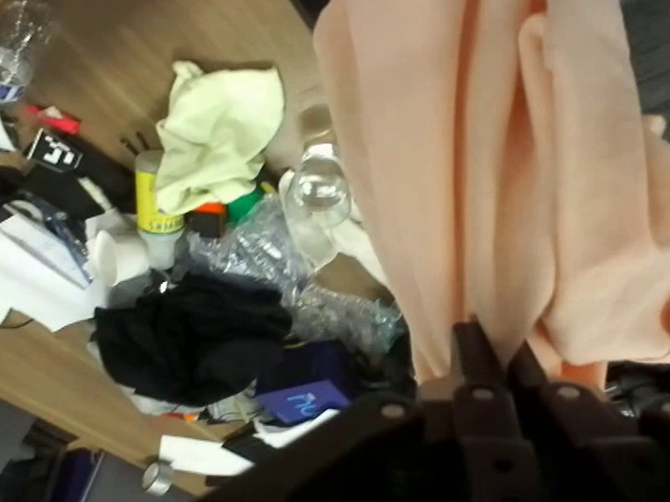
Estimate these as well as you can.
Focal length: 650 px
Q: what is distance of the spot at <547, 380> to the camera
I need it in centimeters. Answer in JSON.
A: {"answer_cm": 13.4}
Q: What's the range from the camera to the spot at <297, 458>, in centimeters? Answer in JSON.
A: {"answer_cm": 10.5}
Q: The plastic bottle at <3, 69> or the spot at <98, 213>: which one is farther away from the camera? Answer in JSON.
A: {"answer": "spot at <98, 213>"}
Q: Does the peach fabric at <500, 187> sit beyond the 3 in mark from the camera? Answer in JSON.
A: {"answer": true}
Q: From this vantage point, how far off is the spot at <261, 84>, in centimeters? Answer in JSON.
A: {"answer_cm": 92.9}
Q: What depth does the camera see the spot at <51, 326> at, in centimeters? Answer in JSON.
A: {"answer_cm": 137.1}
